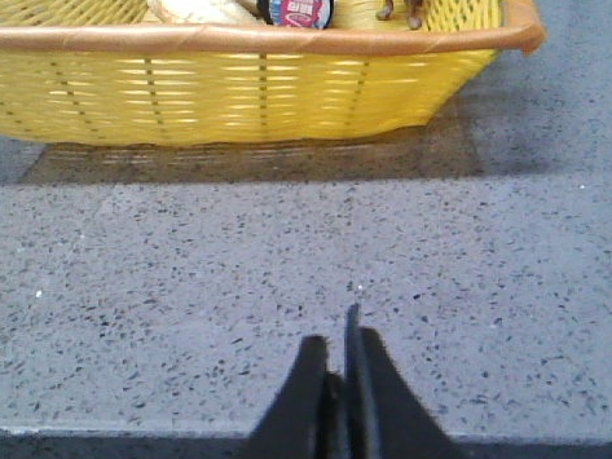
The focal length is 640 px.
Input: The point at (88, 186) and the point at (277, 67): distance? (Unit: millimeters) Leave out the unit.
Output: 110
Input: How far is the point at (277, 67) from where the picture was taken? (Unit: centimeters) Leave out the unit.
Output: 25.0
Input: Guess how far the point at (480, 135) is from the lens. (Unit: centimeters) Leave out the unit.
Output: 31.5
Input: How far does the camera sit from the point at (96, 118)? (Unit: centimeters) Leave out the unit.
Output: 28.3
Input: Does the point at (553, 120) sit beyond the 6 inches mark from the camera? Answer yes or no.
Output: yes
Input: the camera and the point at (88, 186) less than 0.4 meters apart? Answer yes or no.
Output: yes
